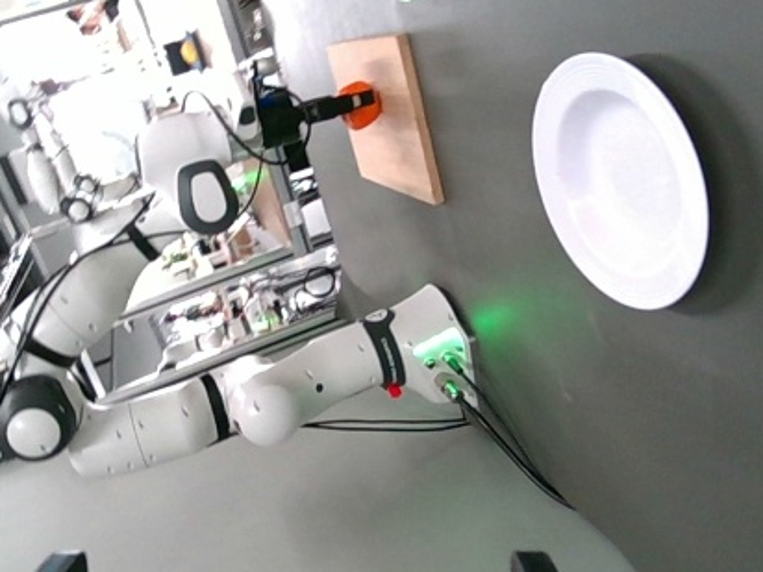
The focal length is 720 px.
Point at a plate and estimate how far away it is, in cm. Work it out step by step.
Position in the image: (621, 186)
Edges: (579, 56), (662, 306)
Size in the image = √((662 − 579)² + (306 − 56)²) = 263 px
Actual size ≈ 21.3 cm
Depth = focal length × actual size / size in the image = 720 × 21.3 / 263 = 58.3 cm
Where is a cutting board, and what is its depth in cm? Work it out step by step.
Position in the image: (395, 154)
Edges: (366, 38), (401, 192)
Size in the image = √((401 − 366)² + (192 − 38)²) = 158 px
Actual size ≈ 23.7 cm
Depth = focal length × actual size / size in the image = 720 × 23.7 / 158 = 108.0 cm
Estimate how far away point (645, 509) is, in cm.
81.2
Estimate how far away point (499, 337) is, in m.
1.029
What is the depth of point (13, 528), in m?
1.387
